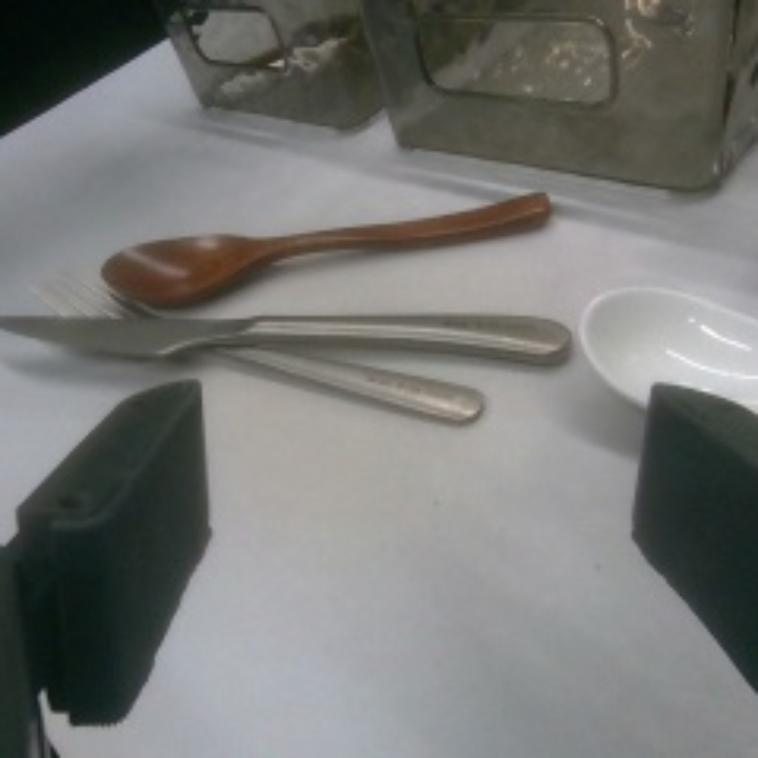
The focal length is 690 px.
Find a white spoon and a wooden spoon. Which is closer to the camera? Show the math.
White spoon: pixel (664, 339), depth ≈ 18.7 cm
Wooden spoon: pixel (165, 273), depth ≈ 27.4 cm
Compare the depths: 18.7 < 27.4
Answer: white spoon
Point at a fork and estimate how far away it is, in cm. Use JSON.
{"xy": [77, 295], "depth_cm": 31.5}
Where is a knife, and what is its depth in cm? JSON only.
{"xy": [516, 339], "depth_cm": 21.3}
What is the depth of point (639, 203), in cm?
24.8
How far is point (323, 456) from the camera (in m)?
0.207
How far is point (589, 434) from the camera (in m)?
0.187
